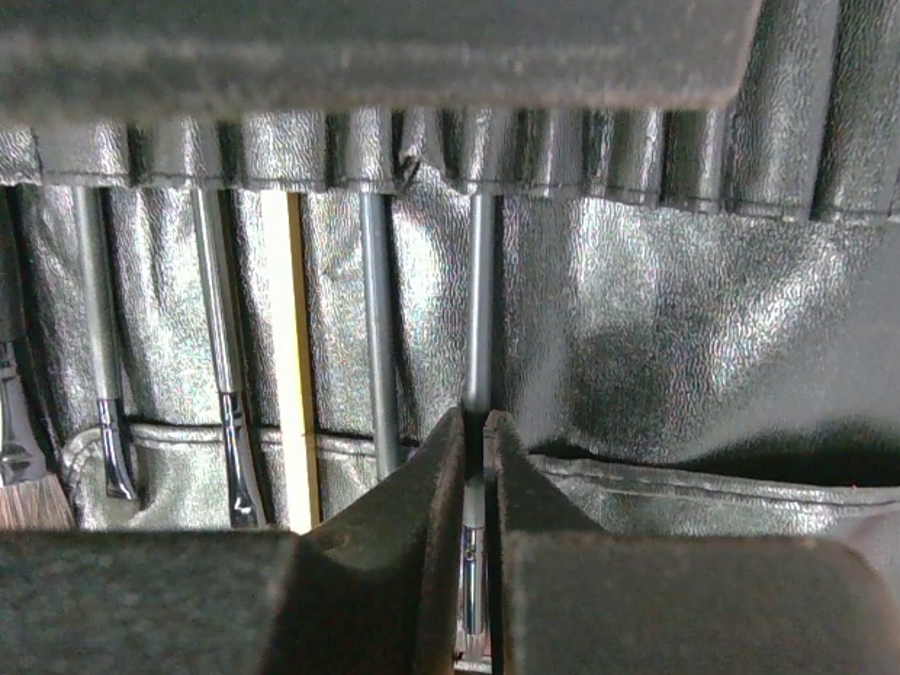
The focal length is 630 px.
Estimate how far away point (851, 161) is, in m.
0.114
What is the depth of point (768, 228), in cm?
12.6
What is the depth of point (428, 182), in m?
0.135
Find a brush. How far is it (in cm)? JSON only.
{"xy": [86, 196], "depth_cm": 14.4}
